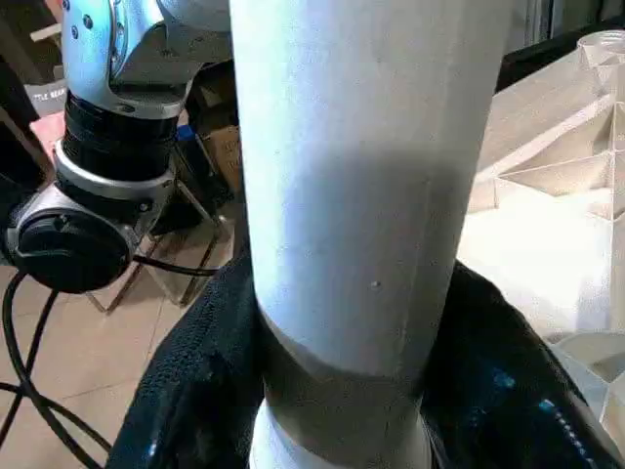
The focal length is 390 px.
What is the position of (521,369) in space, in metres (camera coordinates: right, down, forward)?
(0.034, 0.022, 0.064)

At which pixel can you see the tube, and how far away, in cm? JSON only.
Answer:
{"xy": [362, 196], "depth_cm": 5.7}

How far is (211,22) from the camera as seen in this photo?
16.6cm

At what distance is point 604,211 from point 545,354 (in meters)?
0.338

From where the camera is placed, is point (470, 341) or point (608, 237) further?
point (608, 237)

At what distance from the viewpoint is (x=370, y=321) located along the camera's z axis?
6.8 centimetres

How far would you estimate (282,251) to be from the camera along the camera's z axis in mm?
66

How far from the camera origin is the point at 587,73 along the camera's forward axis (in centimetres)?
47.0

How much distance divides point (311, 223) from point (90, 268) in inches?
9.32

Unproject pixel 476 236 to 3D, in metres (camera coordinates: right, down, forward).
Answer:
(0.146, 0.002, 0.353)

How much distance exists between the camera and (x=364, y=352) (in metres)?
0.071

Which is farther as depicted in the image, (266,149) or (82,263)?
(82,263)

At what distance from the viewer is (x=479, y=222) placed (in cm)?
36.6

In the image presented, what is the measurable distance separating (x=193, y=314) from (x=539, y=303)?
28.0 cm

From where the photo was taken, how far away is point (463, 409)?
72mm

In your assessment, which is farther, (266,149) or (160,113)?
(160,113)

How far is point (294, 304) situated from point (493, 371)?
0.036 meters

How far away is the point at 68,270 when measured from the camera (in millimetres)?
246
